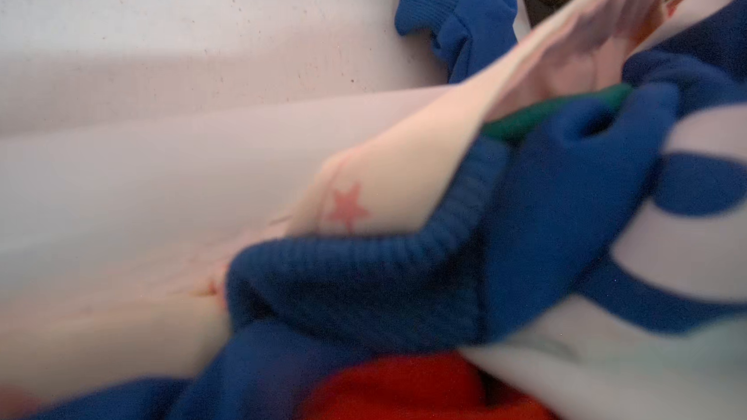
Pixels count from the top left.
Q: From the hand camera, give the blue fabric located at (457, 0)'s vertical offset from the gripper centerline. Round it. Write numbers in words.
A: Up ten centimetres
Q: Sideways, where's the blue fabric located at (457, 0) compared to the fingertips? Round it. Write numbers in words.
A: Right six centimetres
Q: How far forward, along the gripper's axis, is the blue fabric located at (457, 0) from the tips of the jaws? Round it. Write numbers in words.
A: Fifteen centimetres
